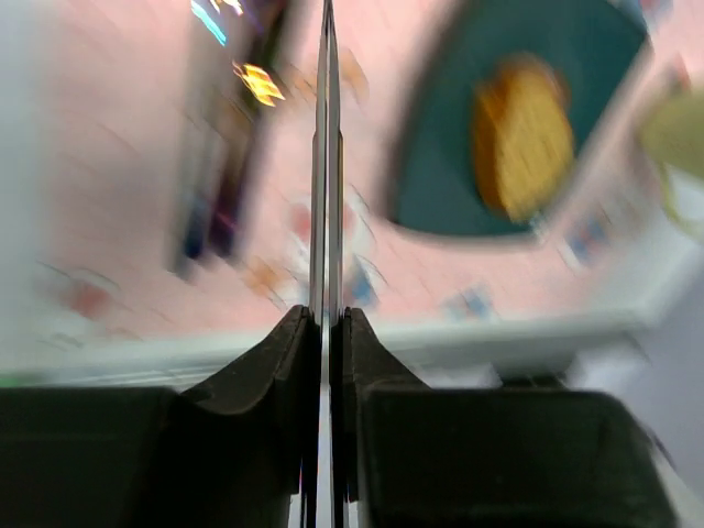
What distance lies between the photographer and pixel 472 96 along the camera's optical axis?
10.64 inches

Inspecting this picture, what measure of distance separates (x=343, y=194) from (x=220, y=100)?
10.0cm

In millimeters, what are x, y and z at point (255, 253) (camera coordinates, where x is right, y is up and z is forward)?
(-58, 10, 287)

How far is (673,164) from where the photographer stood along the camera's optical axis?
36.8 centimetres

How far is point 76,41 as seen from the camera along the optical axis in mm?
184

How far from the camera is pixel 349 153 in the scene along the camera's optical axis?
272 mm

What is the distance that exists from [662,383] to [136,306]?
2.737 feet

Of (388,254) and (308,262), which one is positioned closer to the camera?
(308,262)

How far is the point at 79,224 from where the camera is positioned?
0.749 feet

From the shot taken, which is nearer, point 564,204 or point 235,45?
point 235,45

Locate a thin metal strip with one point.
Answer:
(334, 198)

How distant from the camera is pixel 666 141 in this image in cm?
36.9

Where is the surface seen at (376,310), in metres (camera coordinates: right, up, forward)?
(0.029, -0.037, 0.376)

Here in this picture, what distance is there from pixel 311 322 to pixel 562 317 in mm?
506

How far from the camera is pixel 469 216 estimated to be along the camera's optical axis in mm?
334

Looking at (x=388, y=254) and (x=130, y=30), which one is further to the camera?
(x=388, y=254)

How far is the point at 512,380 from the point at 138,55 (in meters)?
0.556

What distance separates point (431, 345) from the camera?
447 millimetres
